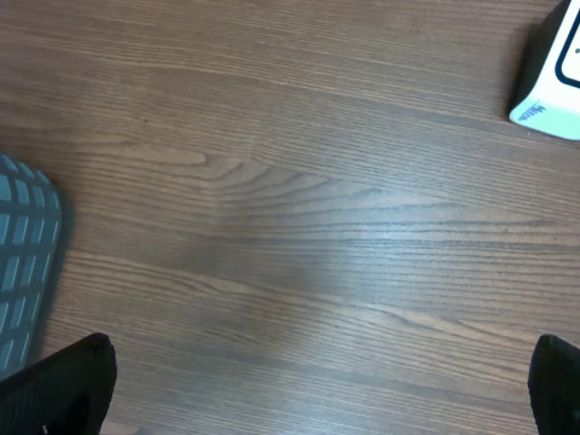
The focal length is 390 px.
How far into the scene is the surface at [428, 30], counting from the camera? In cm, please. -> Its depth is about 41.6 cm.
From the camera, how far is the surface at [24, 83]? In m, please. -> That's 0.431 m.
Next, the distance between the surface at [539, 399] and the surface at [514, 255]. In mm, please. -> Roughly 362 mm.
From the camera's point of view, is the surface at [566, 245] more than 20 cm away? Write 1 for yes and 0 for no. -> 1
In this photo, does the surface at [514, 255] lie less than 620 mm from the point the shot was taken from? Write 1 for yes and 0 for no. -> 1
